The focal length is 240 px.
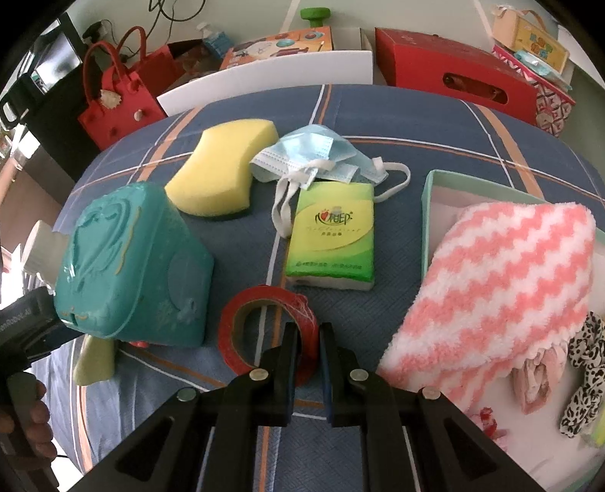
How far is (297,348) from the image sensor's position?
0.339 ft

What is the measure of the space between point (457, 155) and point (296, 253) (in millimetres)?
179

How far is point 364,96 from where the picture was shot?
0.795 ft

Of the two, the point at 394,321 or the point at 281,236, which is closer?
the point at 394,321

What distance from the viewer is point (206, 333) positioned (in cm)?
13.7

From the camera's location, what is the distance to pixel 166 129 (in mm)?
302

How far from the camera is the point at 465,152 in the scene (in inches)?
6.86

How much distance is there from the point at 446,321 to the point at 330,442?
8.9cm

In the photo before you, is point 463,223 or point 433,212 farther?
point 433,212

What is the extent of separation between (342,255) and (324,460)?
4.59 inches

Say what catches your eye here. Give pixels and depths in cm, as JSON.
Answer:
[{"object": "red tape roll", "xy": [269, 327], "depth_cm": 13.2}]

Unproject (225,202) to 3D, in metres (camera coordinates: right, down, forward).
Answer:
(-0.055, -0.032, 0.161)

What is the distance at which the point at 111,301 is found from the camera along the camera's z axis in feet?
0.228

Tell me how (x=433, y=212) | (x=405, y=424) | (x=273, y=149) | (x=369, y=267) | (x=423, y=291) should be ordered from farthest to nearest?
(x=273, y=149)
(x=433, y=212)
(x=369, y=267)
(x=423, y=291)
(x=405, y=424)

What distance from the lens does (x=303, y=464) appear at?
0.292 ft

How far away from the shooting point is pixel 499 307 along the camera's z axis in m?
0.072

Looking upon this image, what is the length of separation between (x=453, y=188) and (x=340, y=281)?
3.92 inches

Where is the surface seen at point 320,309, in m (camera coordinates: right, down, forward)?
(0.010, 0.036, 0.131)
